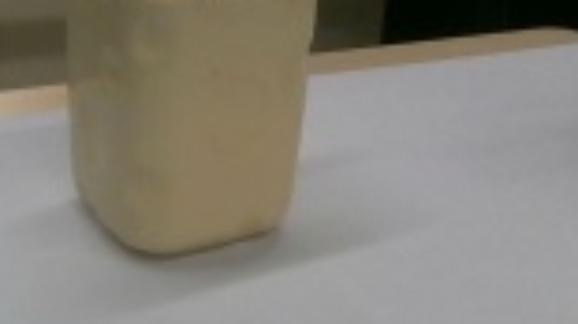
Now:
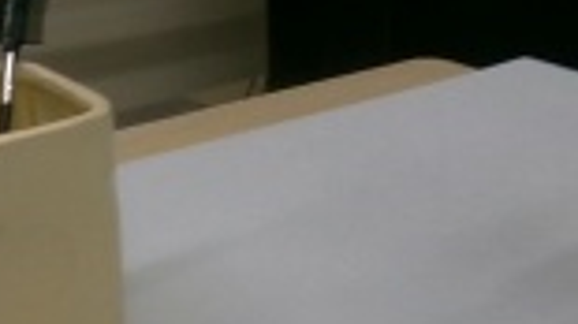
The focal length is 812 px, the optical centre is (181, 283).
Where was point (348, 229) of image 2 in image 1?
[488, 151]
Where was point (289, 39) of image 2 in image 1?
[404, 14]
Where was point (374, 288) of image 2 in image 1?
[513, 198]
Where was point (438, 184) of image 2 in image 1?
[574, 125]
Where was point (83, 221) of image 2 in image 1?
[281, 80]
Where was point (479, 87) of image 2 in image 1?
out of view
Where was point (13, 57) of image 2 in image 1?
out of view
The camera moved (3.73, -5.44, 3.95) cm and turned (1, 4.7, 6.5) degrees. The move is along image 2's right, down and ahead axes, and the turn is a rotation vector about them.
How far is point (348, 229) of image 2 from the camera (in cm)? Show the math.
Same point in image 1: (488, 151)
Lens distortion: small
Corrected for the turn = (488, 151) rotated by (-1, -4.7, -6.5) degrees = (398, 140)
Shift in y = 140 - 229 = -89 px
Pixels from centre = 140 - 283 = -143 px
Depth = (focal length * move down - pixels from centre * move ahead) / shift = (812 * (-5.44) - (-143) * 3.95) / (-89) = (-4417.28 - (-564.85)) / (-89) = -3852.43 / (-89) = 43.3 cm
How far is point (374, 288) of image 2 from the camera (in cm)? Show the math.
Same point in image 1: (513, 198)
Lens distortion: small
Corrected for the turn = (513, 198) rotated by (-1, -4.7, -6.5) degrees = (427, 182)
Shift in y = 182 - 288 = -106 px
Pixels from centre = 182 - 283 = -101 px
Depth = (focal length * move down - pixels from centre * move ahead) / shift = (812 * (-5.44) - (-101) * 3.95) / (-106) = (-4417.28 - (-398.95)) / (-106) = -4018.33 / (-106) = 37.9 cm
